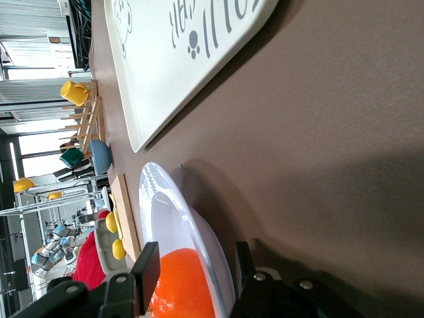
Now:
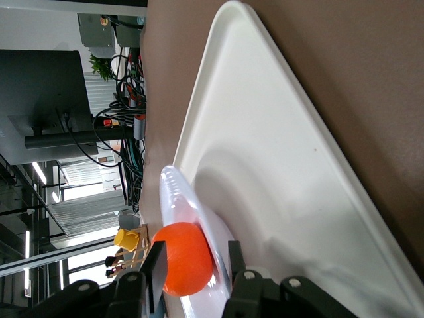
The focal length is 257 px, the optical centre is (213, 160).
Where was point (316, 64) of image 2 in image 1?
out of view
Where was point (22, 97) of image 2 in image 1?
out of view
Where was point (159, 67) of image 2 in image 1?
out of view
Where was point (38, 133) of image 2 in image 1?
out of view
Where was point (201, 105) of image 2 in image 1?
out of view
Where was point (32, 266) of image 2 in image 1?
out of view
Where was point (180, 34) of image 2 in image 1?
out of view
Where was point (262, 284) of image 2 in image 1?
on the gripper
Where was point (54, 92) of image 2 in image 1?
out of view
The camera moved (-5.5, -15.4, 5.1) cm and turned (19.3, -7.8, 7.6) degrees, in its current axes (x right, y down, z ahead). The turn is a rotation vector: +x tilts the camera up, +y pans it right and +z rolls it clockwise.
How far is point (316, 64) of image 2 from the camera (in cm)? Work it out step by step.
Match in image 1: out of view, so can't triangulate
Estimated depth ≈ 12.1 cm
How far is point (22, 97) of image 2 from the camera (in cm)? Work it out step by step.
Match in image 1: out of view, so can't triangulate
Estimated depth ≈ 71.3 cm
